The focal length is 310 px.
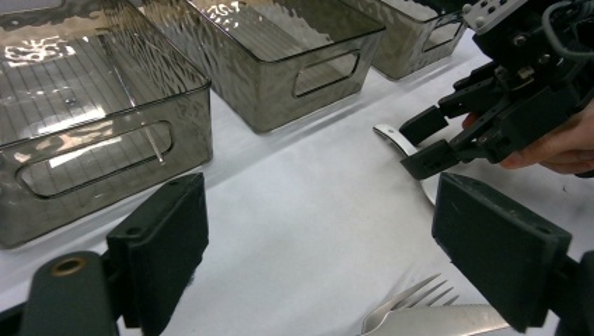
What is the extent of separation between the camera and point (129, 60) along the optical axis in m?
0.329

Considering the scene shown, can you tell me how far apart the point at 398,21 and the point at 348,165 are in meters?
0.188

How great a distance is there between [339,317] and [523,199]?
8.51 inches

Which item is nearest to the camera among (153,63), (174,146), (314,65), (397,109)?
(174,146)

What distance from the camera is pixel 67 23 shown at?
342mm

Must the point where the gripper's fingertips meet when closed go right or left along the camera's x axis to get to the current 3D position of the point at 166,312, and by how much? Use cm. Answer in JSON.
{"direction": "left", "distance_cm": 4.0}

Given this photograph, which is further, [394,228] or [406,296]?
[394,228]

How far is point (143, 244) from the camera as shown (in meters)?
0.062

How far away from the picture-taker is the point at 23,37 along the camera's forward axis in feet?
1.063

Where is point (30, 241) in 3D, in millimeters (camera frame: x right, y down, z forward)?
(-171, 47, 193)

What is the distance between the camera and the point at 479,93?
0.252m

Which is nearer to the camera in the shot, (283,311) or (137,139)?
(283,311)

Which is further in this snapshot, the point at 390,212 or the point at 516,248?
the point at 390,212

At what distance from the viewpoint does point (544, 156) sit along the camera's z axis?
0.223 m

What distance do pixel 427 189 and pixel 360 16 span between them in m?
0.191

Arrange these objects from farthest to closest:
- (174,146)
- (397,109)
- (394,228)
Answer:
(397,109) > (394,228) > (174,146)

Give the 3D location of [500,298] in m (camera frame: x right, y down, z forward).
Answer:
(0.050, 0.032, 0.074)

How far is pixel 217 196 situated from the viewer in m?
0.237

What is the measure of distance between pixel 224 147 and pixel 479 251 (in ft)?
0.739

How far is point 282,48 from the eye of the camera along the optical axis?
1.290 ft

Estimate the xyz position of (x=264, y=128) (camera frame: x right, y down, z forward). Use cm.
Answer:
(-3.0, -3.7, 28.2)

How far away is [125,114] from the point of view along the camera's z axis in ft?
0.574

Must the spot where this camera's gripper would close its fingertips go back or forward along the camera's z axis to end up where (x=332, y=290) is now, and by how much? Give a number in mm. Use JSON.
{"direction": "forward", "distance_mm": 90}

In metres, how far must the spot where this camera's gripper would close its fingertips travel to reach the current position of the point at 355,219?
0.138

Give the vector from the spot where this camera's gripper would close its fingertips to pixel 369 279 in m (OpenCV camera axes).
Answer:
(0.041, 0.070, 0.098)

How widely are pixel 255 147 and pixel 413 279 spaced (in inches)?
6.57

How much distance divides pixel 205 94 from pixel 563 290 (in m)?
0.198
